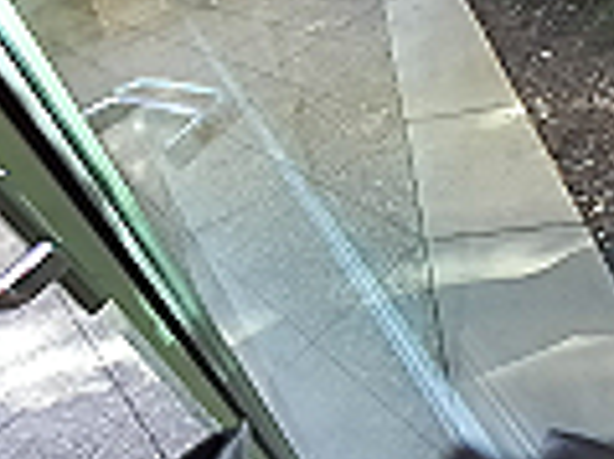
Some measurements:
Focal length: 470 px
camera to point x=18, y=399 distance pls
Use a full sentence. Point x=18, y=399 has a depth from the camera of 1.64 metres.
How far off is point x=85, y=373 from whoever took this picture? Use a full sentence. Looking through the camera, point x=85, y=373 is about 1.67 metres away.
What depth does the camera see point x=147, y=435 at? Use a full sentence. The distance from the camera to point x=147, y=435 is 1.43 metres.
